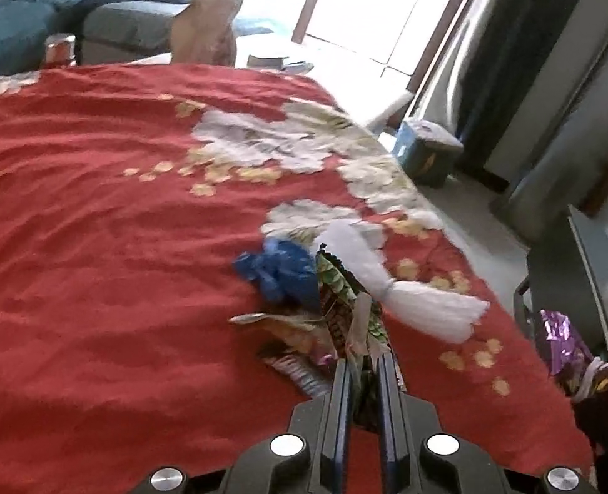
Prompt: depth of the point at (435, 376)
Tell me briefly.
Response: The depth of the point at (435, 376) is 10.5 in.

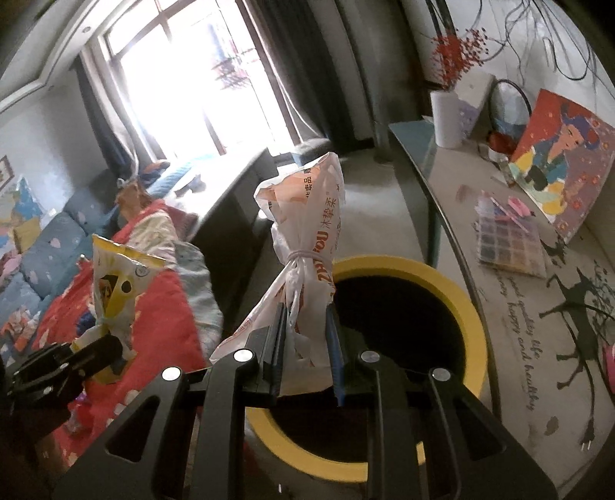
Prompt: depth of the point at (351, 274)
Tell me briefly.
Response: The depth of the point at (351, 274) is 12.5 in.

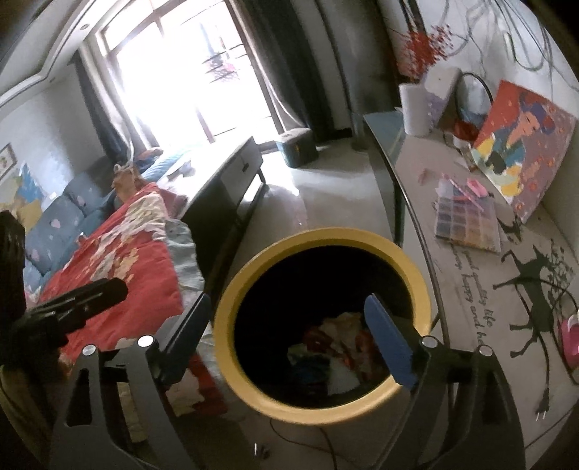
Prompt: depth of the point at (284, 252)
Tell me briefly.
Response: The depth of the point at (284, 252) is 13.8 in.

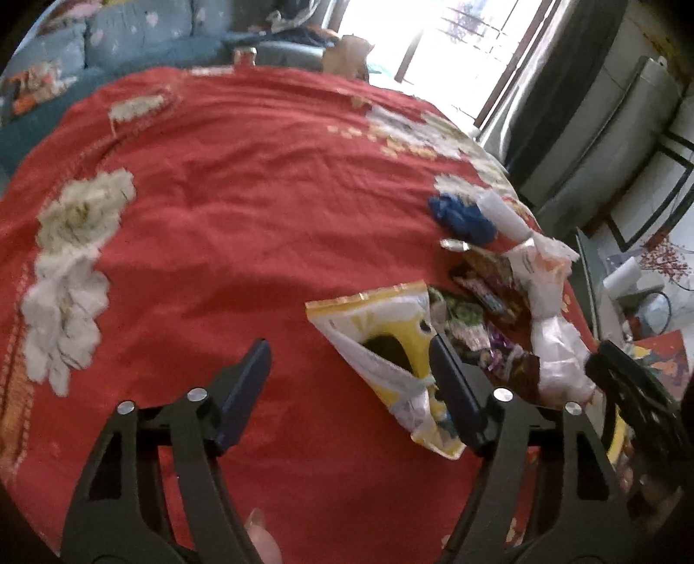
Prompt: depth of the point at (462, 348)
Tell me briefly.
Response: The depth of the point at (462, 348) is 6.1 in.

